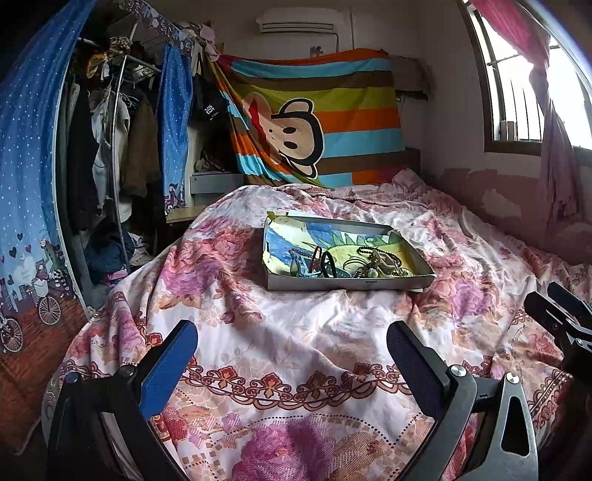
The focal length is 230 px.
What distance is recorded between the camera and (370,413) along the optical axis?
0.140m

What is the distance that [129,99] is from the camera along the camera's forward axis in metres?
0.686

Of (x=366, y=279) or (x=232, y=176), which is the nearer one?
(x=366, y=279)

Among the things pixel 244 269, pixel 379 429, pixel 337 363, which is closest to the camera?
pixel 379 429

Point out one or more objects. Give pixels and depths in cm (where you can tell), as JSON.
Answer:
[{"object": "shallow tray", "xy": [348, 284], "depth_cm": 38.4}, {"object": "flowered bedspread", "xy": [296, 333]}]

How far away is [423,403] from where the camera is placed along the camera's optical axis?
63 mm

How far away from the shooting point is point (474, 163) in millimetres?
1083

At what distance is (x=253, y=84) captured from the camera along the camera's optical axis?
1353 millimetres

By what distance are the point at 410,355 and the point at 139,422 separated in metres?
0.101

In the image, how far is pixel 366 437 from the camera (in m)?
0.122

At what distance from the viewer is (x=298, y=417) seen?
0.165m

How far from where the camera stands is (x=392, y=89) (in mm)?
1454

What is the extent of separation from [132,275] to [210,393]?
0.372 m

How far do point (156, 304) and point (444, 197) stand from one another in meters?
1.644

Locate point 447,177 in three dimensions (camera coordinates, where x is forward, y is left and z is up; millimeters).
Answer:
(1430, -1241, 644)

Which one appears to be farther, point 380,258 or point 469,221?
point 469,221

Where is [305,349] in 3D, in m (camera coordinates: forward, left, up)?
(0.245, -0.015, -0.104)

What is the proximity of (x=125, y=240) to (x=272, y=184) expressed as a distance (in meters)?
0.976
